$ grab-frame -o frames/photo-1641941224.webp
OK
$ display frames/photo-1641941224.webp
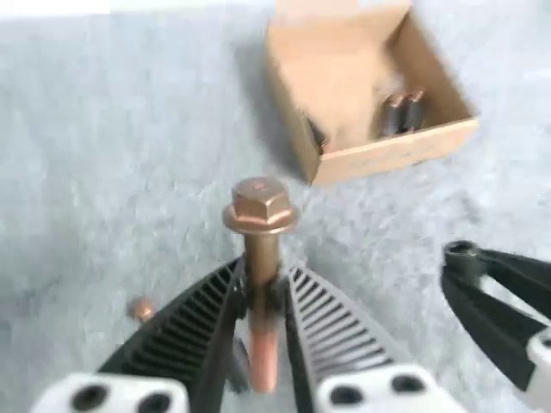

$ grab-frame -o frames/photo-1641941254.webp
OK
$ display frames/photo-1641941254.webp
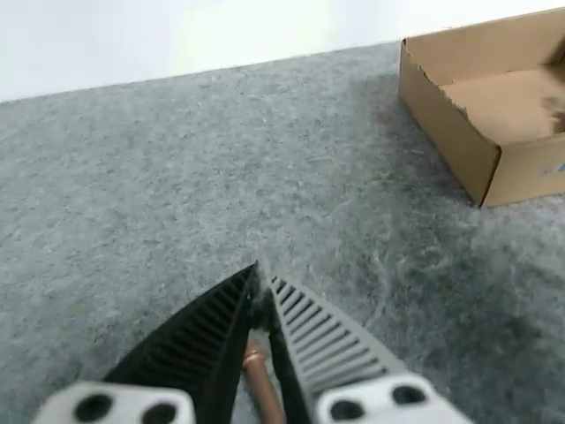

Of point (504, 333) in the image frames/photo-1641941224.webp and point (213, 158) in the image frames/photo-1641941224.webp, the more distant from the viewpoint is point (213, 158) in the image frames/photo-1641941224.webp.
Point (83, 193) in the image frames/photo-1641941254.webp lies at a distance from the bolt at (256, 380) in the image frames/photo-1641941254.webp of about 217 mm.
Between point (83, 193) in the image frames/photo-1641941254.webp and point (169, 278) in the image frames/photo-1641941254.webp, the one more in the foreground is point (169, 278) in the image frames/photo-1641941254.webp.
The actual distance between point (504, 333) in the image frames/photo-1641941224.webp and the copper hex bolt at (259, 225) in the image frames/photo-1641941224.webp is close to 132 mm.
